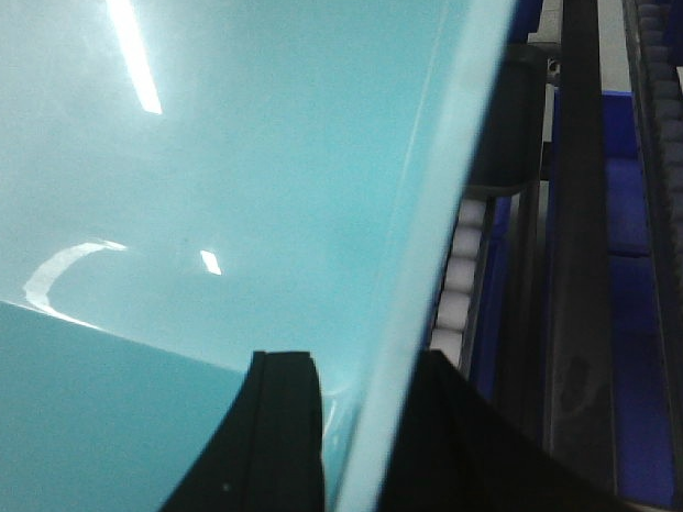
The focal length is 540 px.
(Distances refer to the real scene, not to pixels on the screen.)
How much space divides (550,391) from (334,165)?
21.6 centimetres

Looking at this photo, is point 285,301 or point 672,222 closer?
point 285,301

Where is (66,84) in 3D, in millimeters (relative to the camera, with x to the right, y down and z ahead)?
(-107, -67, 213)

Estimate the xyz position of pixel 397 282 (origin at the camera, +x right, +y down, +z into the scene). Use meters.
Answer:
(0.009, 0.004, 0.090)

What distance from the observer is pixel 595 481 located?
28.9 cm

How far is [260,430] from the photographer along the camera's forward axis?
0.09 m

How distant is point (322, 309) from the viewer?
212mm

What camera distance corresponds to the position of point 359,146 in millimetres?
204

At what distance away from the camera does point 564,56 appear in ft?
1.84

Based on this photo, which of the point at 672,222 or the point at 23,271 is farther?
the point at 672,222

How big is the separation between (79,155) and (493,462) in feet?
0.65

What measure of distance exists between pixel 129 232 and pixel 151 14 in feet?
0.28

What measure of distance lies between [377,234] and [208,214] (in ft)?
0.21

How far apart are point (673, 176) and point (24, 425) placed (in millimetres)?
517

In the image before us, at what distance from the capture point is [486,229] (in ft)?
1.59

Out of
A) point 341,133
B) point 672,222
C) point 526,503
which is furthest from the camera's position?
point 672,222

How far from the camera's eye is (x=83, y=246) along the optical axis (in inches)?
8.57

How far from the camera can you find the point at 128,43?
210 millimetres

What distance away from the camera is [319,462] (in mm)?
80

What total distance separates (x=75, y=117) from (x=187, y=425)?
127 mm

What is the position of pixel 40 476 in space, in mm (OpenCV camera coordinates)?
(-95, 69, 175)

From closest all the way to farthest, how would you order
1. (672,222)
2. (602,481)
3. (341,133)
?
1. (341,133)
2. (602,481)
3. (672,222)

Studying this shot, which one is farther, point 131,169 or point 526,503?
point 131,169
